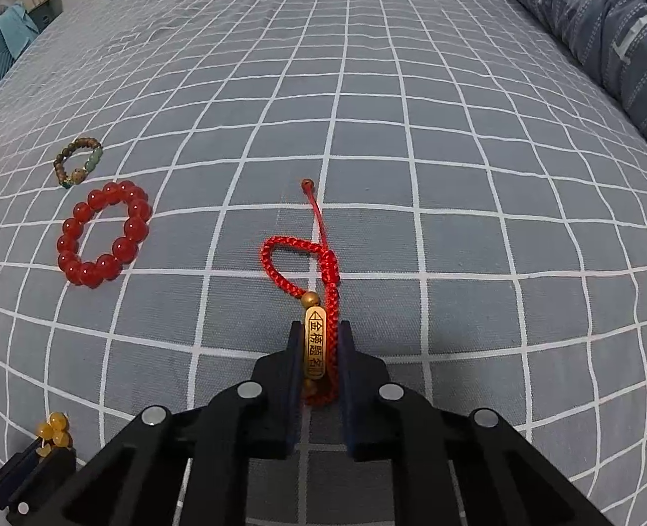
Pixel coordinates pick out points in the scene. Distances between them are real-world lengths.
<question>Checking: how far is pixel column 435, row 429 from pixel column 431, row 296?</question>
<answer>That's roughly 7.6 centimeters.</answer>
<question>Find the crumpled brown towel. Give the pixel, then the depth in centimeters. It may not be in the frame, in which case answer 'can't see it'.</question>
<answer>can't see it</answer>
<question>Locate a gold engraved bar and estimate the distance from the camera (centimeters). It may not be in the frame, in which case answer 'can't see it'.</question>
<answer>column 316, row 348, 11.6 centimeters</answer>
